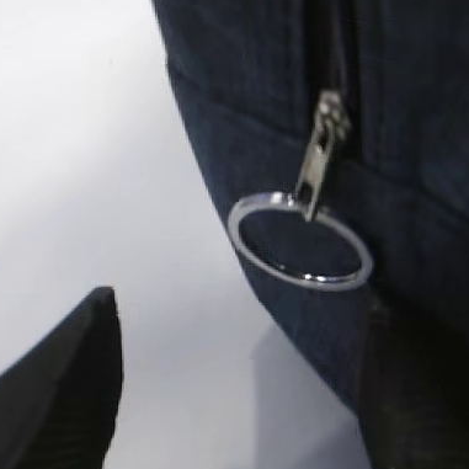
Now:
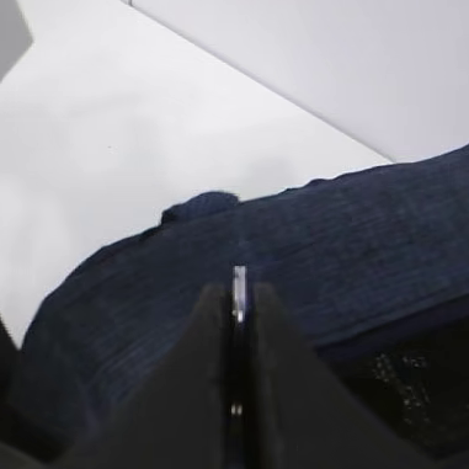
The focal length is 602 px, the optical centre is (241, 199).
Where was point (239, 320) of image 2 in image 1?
on the gripper
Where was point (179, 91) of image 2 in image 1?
out of view
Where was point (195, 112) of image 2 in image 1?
out of view
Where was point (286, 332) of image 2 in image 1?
on the gripper
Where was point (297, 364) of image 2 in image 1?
on the gripper
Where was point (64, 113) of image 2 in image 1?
out of view
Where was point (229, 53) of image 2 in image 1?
out of view
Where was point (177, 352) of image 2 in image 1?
on the gripper
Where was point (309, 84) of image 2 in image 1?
out of view
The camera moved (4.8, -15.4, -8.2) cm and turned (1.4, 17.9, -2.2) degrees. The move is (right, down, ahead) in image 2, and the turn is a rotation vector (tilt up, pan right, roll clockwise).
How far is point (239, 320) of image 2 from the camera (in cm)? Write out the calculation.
Same point in image 1: it moves with the camera, so can't triangulate
Depth ≈ 10.5 cm
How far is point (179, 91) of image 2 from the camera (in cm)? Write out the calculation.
Same point in image 1: out of view, so can't triangulate
Depth ≈ 56.6 cm
